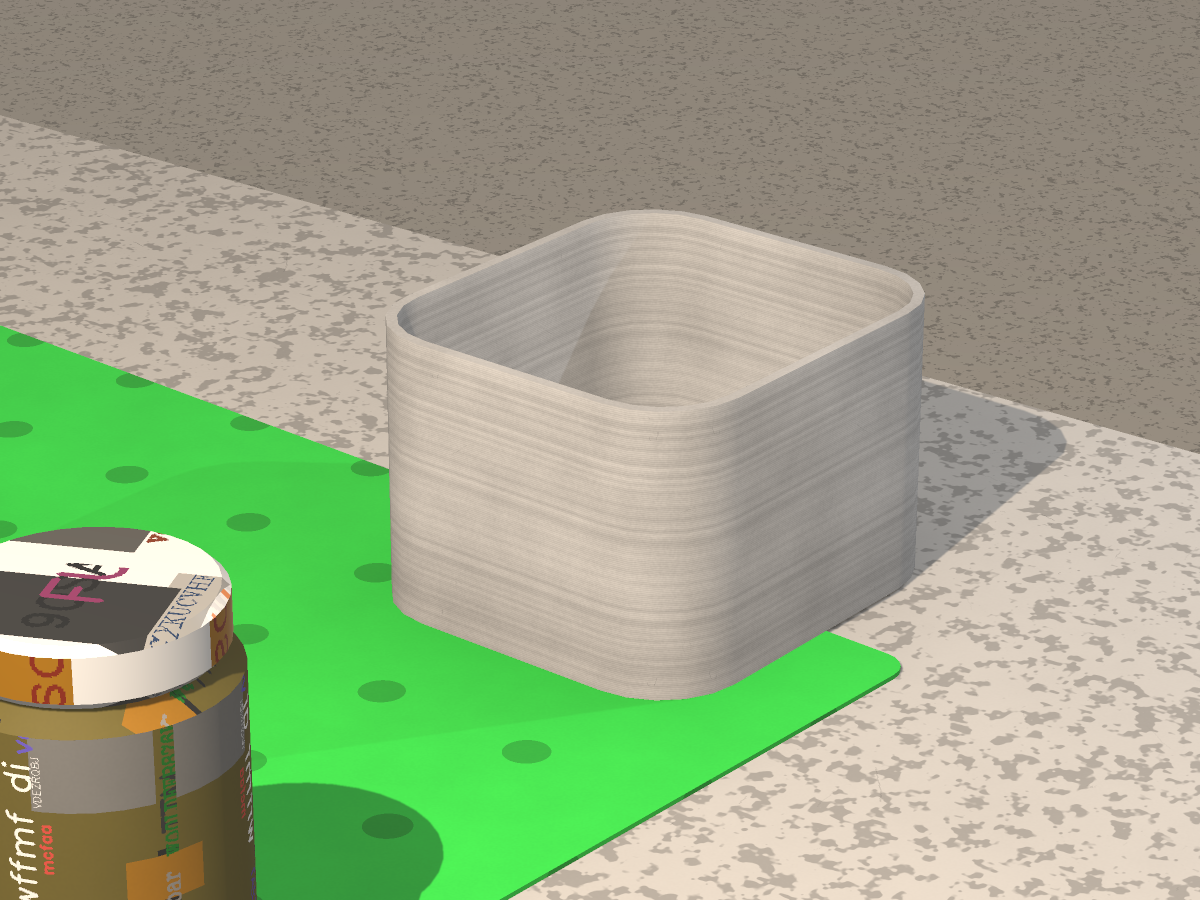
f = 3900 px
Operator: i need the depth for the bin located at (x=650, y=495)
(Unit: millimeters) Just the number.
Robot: 1024
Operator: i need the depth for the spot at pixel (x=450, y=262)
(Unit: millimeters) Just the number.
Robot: 1351
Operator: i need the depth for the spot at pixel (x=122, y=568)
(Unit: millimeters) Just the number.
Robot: 859
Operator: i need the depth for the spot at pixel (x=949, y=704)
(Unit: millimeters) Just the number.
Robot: 1049
